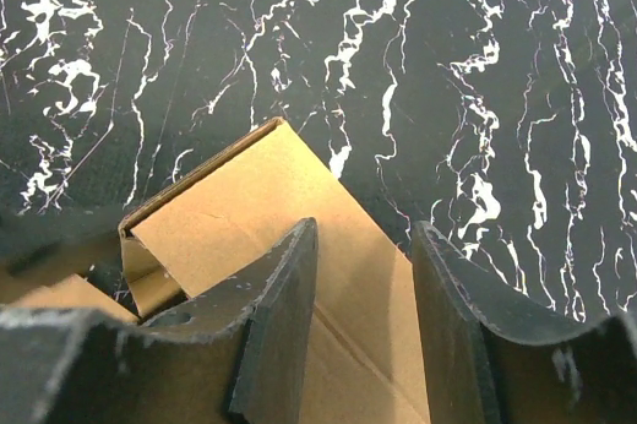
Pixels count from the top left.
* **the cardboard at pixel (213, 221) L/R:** left
